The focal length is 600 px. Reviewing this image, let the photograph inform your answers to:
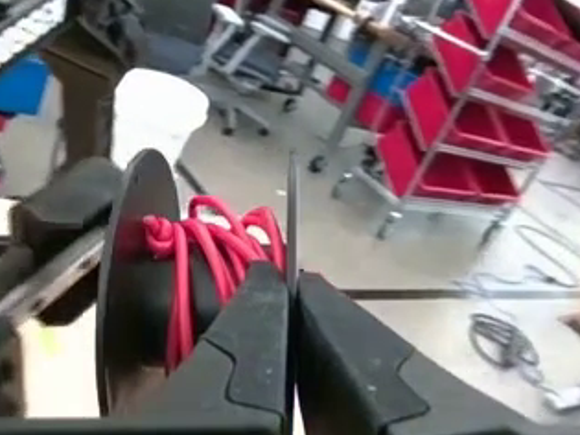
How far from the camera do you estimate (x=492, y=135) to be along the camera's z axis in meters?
3.642

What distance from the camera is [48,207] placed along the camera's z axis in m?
0.156

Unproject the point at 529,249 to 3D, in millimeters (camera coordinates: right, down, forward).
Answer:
(1681, 223, 4403)

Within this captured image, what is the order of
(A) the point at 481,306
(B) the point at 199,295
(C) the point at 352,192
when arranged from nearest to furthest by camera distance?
1. (B) the point at 199,295
2. (A) the point at 481,306
3. (C) the point at 352,192

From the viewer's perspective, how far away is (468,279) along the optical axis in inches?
137.13

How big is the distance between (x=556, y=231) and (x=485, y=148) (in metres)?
1.668

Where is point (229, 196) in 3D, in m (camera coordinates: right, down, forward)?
(-0.318, -0.110, 3.045)

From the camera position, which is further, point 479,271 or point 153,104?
point 479,271

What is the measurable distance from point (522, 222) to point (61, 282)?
4.968 m

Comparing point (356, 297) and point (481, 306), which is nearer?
point (356, 297)

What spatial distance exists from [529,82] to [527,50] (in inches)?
9.01

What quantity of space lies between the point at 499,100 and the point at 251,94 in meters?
1.957

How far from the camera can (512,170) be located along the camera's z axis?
4.106 meters

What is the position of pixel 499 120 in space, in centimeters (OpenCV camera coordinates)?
(126.4, -59.2, 372.6)

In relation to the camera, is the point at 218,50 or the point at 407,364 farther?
the point at 218,50

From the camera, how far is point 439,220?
4143 millimetres

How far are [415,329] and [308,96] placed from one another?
2.961m

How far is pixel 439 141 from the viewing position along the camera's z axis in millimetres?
3315

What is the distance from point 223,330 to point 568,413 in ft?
9.728

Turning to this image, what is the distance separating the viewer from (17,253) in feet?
0.521

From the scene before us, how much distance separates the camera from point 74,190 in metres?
0.164

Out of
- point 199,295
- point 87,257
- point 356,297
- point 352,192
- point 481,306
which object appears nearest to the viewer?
point 199,295

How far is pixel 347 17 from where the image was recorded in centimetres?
380.9
